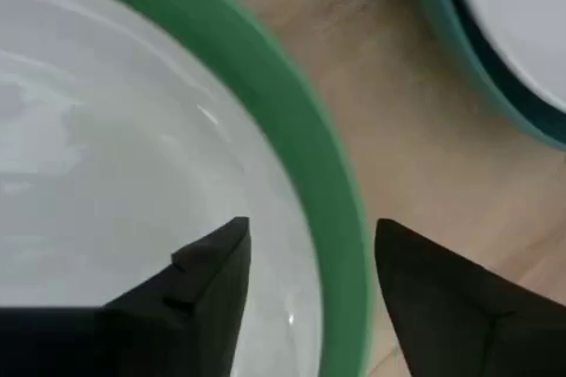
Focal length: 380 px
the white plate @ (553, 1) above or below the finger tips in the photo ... above
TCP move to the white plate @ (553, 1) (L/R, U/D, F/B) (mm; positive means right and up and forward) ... 126, 69, 99
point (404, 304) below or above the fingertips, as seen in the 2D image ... below
